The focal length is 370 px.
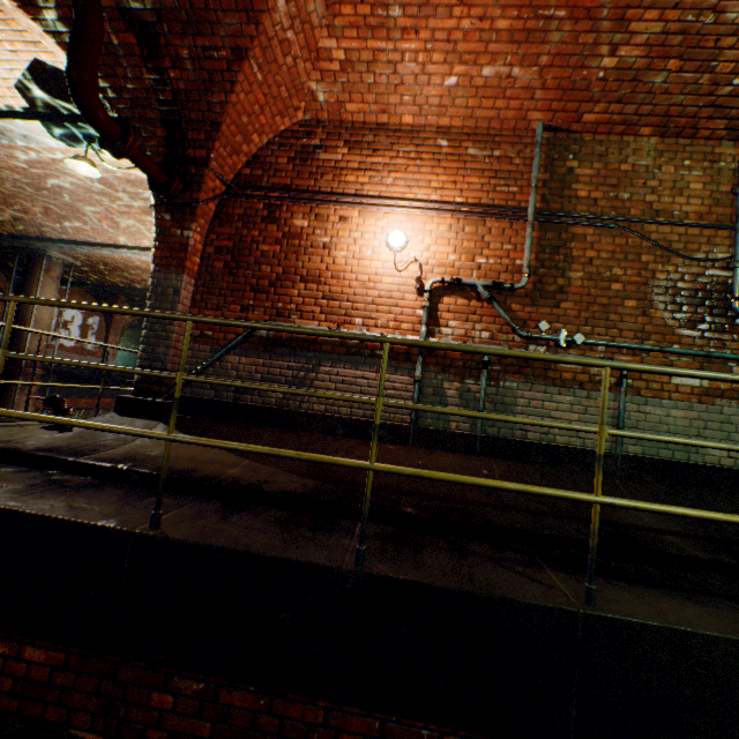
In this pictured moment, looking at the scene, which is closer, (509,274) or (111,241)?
(509,274)

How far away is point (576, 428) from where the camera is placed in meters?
2.05

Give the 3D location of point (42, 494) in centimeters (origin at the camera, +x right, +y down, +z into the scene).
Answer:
(-225, 86, 254)

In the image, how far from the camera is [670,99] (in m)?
4.00

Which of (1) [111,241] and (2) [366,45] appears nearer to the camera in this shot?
(2) [366,45]

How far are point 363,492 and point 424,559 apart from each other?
102 cm

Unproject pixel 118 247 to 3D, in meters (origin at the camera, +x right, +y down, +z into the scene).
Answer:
(-7.19, -3.49, 10.58)

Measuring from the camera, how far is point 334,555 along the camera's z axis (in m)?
2.17

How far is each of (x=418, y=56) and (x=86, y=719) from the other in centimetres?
608

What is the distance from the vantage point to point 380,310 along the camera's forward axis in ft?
14.8

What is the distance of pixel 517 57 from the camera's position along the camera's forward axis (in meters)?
3.83

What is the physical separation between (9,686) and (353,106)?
600 centimetres

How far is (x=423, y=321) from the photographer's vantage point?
4363 millimetres

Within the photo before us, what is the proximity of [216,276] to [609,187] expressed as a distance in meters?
4.93

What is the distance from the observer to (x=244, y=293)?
4.69 m

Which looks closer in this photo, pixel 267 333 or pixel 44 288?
pixel 267 333

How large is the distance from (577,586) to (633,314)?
10.9ft

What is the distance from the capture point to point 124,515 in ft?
7.76

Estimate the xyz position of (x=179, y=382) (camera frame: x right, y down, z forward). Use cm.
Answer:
(-118, 8, 229)

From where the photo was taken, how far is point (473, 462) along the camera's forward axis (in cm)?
397

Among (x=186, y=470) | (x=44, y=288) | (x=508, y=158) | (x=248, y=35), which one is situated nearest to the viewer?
(x=186, y=470)

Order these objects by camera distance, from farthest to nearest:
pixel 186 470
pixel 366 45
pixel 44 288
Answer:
pixel 44 288, pixel 366 45, pixel 186 470

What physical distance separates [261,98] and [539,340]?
4268mm
